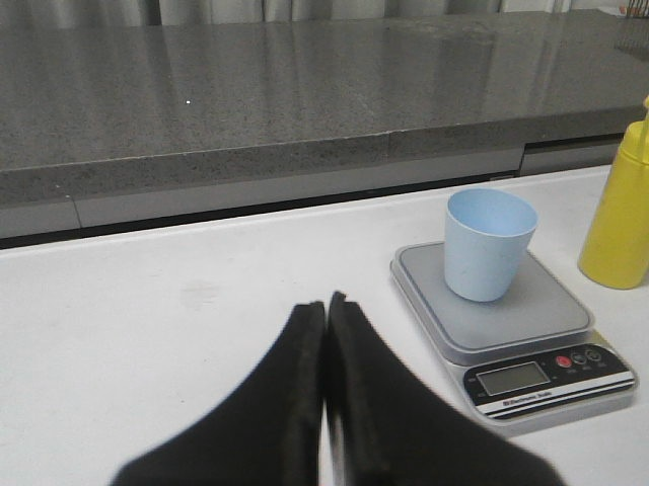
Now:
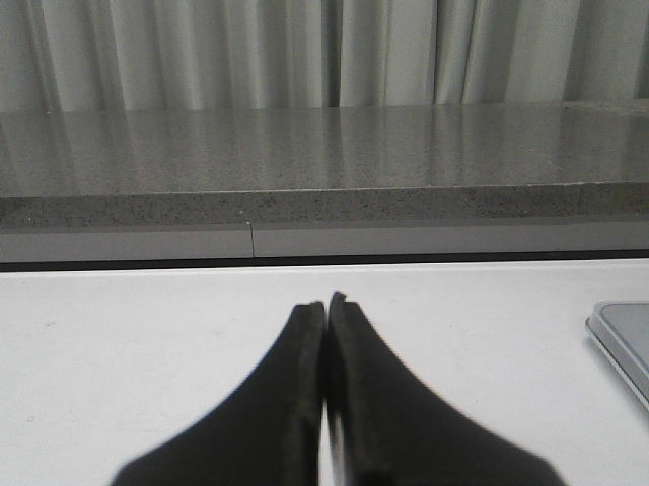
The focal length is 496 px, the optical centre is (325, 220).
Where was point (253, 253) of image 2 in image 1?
[78, 224]
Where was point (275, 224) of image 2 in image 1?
[99, 193]
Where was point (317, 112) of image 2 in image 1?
[137, 34]
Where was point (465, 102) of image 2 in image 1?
[295, 18]
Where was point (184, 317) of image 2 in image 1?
[10, 311]
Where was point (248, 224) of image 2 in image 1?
[68, 197]
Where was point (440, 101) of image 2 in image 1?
[270, 18]
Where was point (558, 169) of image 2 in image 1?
[372, 115]
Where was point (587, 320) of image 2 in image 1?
[391, 263]
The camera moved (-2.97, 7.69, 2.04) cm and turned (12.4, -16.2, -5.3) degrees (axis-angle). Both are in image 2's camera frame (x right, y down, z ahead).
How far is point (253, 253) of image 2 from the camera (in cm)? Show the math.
Same point in image 1: (78, 224)
Lens distortion: small
Without the rotation = (78, 224) rotated by (-12.4, 16.2, 5.3) degrees = (228, 313)
Disparity in y = 313 - 253 = 60 px
Pixels from centre = 313 - 220 = 93 px
Depth = (focal length * move down - pixels from centre * move ahead) / disparity = (496 * 7.69 - 93 * 2.04) / 60 = (3814.24 - 189.72) / 60 = 3624.52 / 60 = 60.4 cm
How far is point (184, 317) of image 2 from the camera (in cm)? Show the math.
Same point in image 1: (10, 311)
Lens distortion: small
Without the rotation = (10, 311) rotated by (-12.4, 16.2, 5.3) degrees = (159, 387)
Disparity in y = 387 - 317 = 70 px
Pixels from centre = 387 - 220 = 167 px
Depth = (focal length * move down - pixels from centre * move ahead) / disparity = (496 * 7.69 - 167 * 2.04) / 70 = (3814.24 - 340.68) / 70 = 3473.56 / 70 = 49.6 cm
